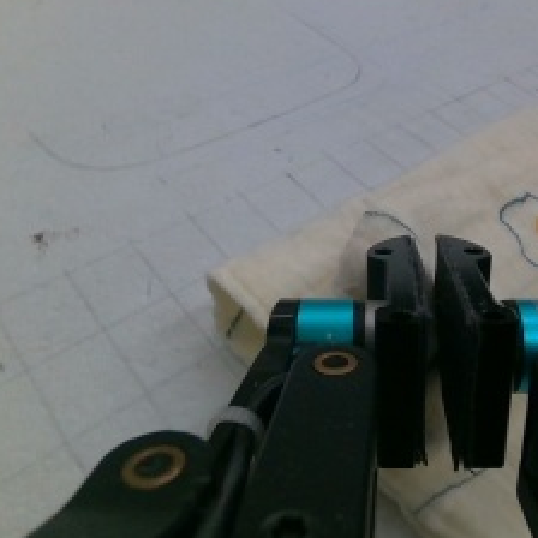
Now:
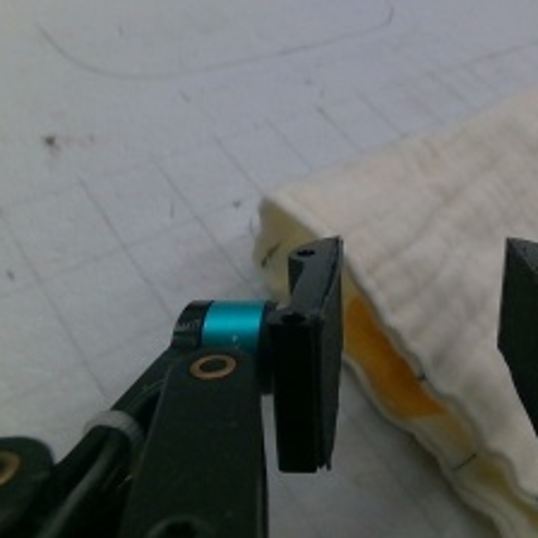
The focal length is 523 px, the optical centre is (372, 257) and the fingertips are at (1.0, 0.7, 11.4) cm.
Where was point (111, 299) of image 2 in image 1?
[91, 379]
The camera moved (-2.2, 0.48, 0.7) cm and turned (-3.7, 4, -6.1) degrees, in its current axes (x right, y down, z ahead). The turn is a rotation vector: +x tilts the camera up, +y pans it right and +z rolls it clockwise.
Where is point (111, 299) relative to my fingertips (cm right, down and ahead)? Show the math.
In image 1: (91, 379)
Lens distortion: small
With the camera's turn undone = (91, 379) rotated by (3.7, -4, 6.1) degrees = (36, 315)
Shift in x = 36 - 111 = -75 px
Pixels from centre = 36 - 372 = -336 px
Depth = (focal length * move right - pixels from centre * move ahead) / shift = (523 * (-2.2) - (-336) * 0.7) / (-75) = (-1150.6 - (-235.2)) / (-75) = -915.4 / (-75) = 12.2 cm
Right of the camera = (x - centre x) * depth / focal length = (111 - 372) * 12.2 / 523 = -6.1 cm
Down from the camera = (y - centre y) * depth / focal length = (299 - 257) * 12.2 / 523 = 1.0 cm
From the fingertips = (right, down, depth) - fingertips = (-6.1, 1.0, 12.2) - (1.0, 0.7, 11.4) = (-7.1, 0.3, 0.8) cm
Between the fingers? no
